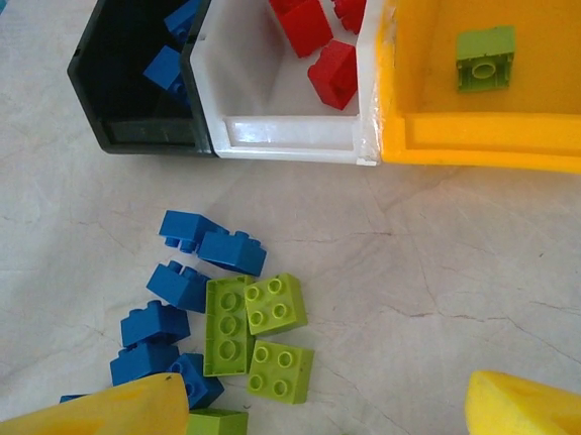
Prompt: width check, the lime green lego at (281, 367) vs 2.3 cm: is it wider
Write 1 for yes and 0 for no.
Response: 1

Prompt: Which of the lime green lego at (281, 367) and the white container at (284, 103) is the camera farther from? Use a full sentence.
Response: Of the lime green lego at (281, 367) and the white container at (284, 103), the more remote from the camera is the white container.

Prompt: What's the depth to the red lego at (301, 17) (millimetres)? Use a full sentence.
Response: From the lens, the red lego at (301, 17) is about 293 mm away.

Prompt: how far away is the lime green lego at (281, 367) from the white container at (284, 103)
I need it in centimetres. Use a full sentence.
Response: The vector from the white container at (284, 103) to the lime green lego at (281, 367) has a length of 20.1 cm.

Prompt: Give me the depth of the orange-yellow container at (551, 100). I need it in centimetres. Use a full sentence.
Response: In this image, the depth of the orange-yellow container at (551, 100) is roughly 23.6 cm.

